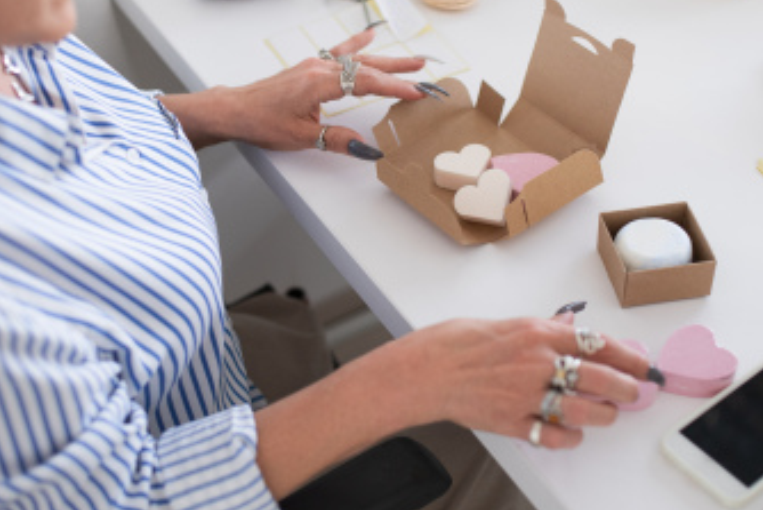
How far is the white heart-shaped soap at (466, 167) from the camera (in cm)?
110.8
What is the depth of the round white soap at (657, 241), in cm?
100.4
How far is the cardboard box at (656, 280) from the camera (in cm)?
100.2
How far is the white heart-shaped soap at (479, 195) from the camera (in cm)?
106.7
